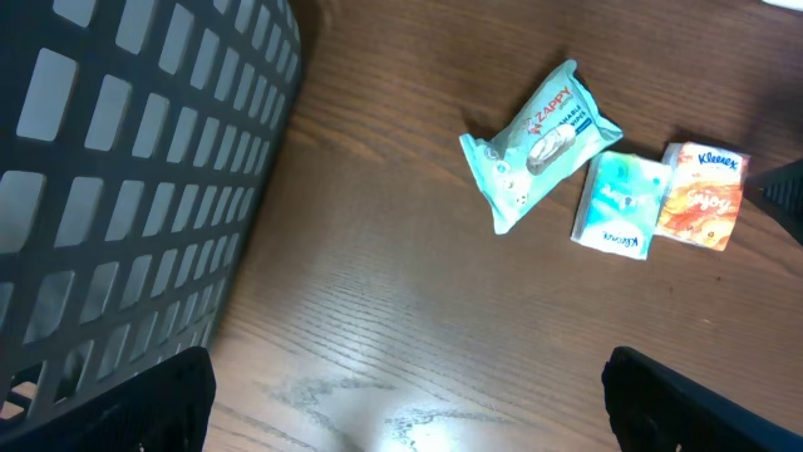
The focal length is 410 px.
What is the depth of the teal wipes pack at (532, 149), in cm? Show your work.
Actual size ~ 10.4 cm
Edges: (479, 187), (595, 104)
Apparent size = sqrt((595 - 479)**2 + (187 - 104)**2) = 143 px
Depth = focal length * actual size / apparent size = 410 * 10.4 / 143 = 29.8 cm
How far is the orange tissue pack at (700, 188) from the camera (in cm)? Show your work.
Actual size ~ 7.2 cm
Edges: (689, 243), (709, 147)
Apparent size = sqrt((709 - 689)**2 + (243 - 147)**2) = 98 px
Depth = focal length * actual size / apparent size = 410 * 7.2 / 98 = 30.1 cm
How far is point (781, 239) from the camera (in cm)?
32.2
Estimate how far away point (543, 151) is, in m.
0.30
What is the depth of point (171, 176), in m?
0.19
